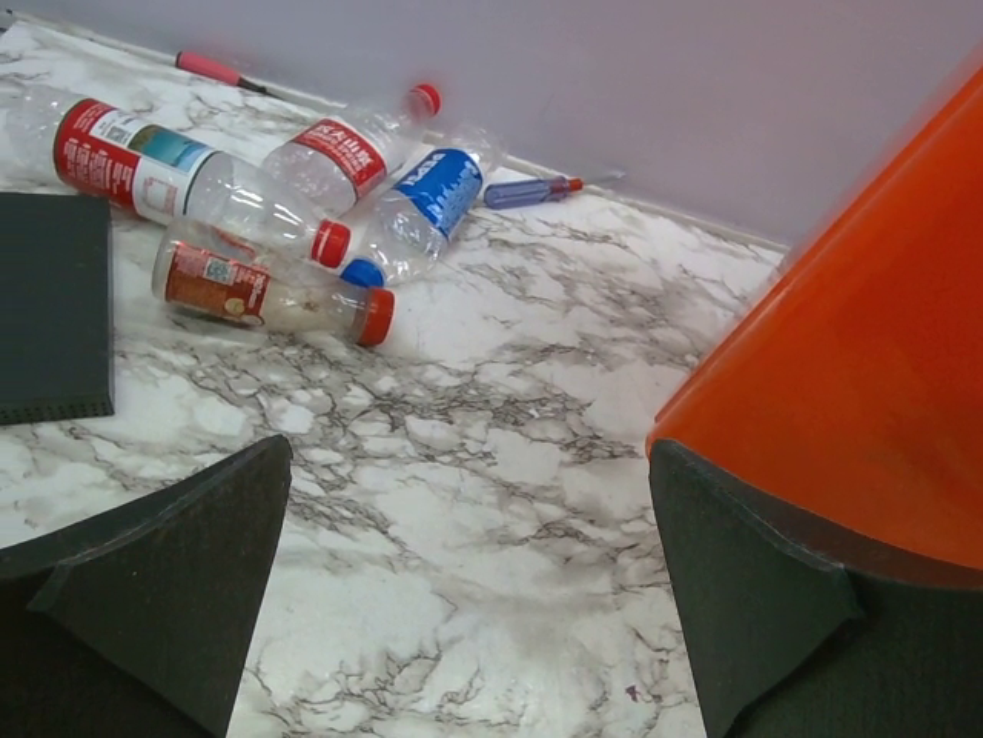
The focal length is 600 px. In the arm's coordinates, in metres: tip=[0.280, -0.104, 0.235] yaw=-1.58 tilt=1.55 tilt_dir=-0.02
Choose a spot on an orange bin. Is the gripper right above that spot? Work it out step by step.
Orange bin: pixel (837, 400)
Spot straight below the gripper: (339, 664)
Offset right in the picture ≈ 0.239 m
Offset up in the picture ≈ 0.123 m
Picture right, in the arm's axes = (cos(yaw), sin(yaw)) = (cos(-1.58), sin(-1.58)) = (-0.009, -1.000)
Picture up, in the arm's axes = (-sin(yaw), cos(yaw)) = (1.000, -0.009)
Move = offset right · picture right + offset up · picture up = 0.239 · (-0.009, -1.000) + 0.123 · (1.000, -0.009) = (0.121, -0.240) m
New position = tip + move = (0.280, -0.104) + (0.121, -0.240) = (0.401, -0.344) m
Distance to move = √(0.121² + (-0.240)²) = 0.269 m
Lined up (within 0.02 m)? 0.269 ≥ 0.02, so no
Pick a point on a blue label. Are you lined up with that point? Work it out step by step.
Blue label: pixel (441, 185)
Spot straight below the gripper: (339, 664)
Offset right in the picture ≈ 0.020 m
Offset up in the picture ≈ 0.357 m
Picture right, in the arm's axes = (cos(yaw), sin(yaw)) = (cos(-1.58), sin(-1.58)) = (-0.009, -1.000)
Picture up, in the arm's axes = (-sin(yaw), cos(yaw)) = (1.000, -0.009)
Move = offset right · picture right + offset up · picture up = 0.020 · (-0.009, -1.000) + 0.357 · (1.000, -0.009) = (0.357, -0.023) m
New position = tip + move = (0.280, -0.104) + (0.357, -0.023) = (0.637, -0.127) m
Distance to move = √(0.357² + (-0.023)²) = 0.358 m
Lined up (within 0.02 m)? 0.358 ≥ 0.02, so no
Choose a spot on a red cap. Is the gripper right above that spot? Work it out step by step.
Red cap: pixel (329, 246)
Spot straight below the gripper: (339, 664)
Offset right in the picture ≈ -0.054 m
Offset up in the picture ≈ 0.262 m
Picture right, in the arm's axes = (cos(yaw), sin(yaw)) = (cos(-1.58), sin(-1.58)) = (-0.009, -1.000)
Picture up, in the arm's axes = (-sin(yaw), cos(yaw)) = (1.000, -0.009)
Move = offset right · picture right + offset up · picture up = -0.054 · (-0.009, -1.000) + 0.262 · (1.000, -0.009) = (0.262, 0.052) m
New position = tip + move = (0.280, -0.104) + (0.262, 0.052) = (0.542, -0.052) m
Distance to move = √(0.262² + 0.052²) = 0.267 m
Lined up (within 0.02 m)? 0.267 ≥ 0.02, so no
